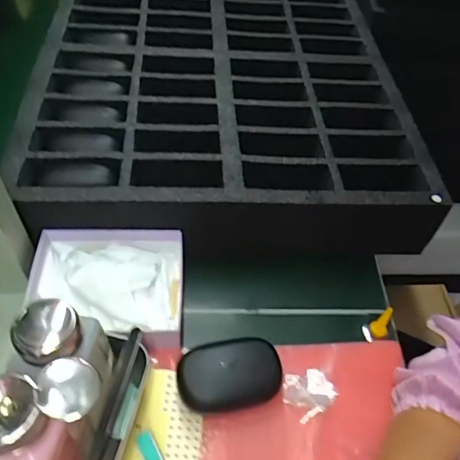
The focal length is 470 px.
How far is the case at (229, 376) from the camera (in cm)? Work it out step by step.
Opposite edges: (176, 376), (282, 376)
Real size: about 8.8 cm
Size in the image = 282 - 176 = 106 px
Distance from the camera = focal length * real size / size in the image = 470 * 8.8 / 106 = 39.0 cm
